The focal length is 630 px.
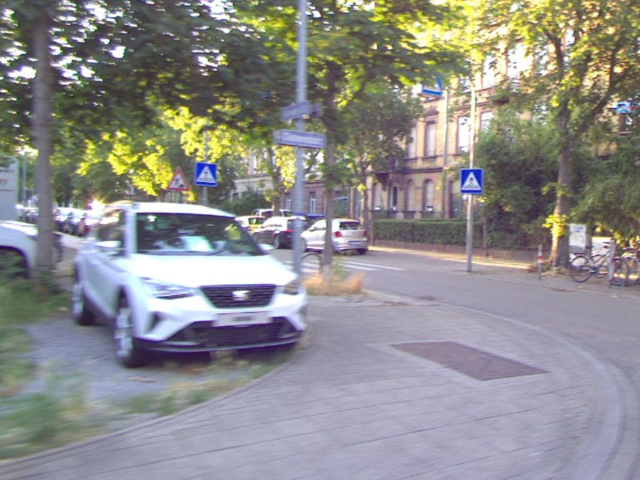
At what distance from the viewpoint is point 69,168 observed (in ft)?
268

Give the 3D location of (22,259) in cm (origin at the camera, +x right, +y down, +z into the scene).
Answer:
(-491, 31, 1170)

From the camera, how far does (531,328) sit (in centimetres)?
883

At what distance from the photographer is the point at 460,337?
802cm

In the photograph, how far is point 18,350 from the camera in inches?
273

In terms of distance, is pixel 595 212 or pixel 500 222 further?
pixel 500 222

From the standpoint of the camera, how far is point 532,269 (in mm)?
17885

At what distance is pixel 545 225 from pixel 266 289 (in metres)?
18.6

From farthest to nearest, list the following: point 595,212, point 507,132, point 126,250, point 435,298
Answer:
1. point 507,132
2. point 595,212
3. point 435,298
4. point 126,250

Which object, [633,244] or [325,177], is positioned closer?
[325,177]

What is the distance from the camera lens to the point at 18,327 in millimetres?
7189

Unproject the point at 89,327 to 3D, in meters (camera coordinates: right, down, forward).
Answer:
(-2.65, 0.99, 8.05)

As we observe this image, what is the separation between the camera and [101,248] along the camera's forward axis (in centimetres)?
692

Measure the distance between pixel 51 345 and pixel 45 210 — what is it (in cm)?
362

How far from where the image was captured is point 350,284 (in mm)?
12956

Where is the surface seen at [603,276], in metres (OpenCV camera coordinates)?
(7.43, 0.95, 15.70)

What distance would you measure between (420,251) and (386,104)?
19.5ft

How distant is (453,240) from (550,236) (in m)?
8.76

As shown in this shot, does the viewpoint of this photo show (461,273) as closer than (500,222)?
Yes

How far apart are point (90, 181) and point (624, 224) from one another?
7184 cm

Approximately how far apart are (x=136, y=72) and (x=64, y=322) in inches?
169

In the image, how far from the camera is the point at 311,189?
2199 inches

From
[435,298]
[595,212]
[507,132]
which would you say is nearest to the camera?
[435,298]
